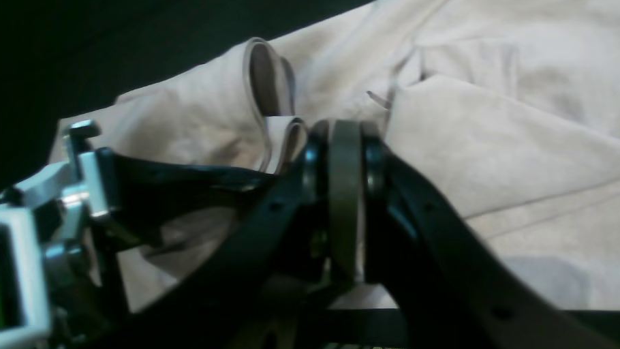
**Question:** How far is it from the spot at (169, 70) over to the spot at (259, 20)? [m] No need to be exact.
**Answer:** 0.09 m.

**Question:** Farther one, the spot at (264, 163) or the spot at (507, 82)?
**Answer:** The spot at (264, 163).

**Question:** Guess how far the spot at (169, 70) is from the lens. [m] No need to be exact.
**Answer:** 0.29 m.

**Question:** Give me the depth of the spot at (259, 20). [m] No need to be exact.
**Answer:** 0.25 m.

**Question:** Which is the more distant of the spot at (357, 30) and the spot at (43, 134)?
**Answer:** The spot at (43, 134).

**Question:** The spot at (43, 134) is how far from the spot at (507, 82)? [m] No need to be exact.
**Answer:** 0.40 m.

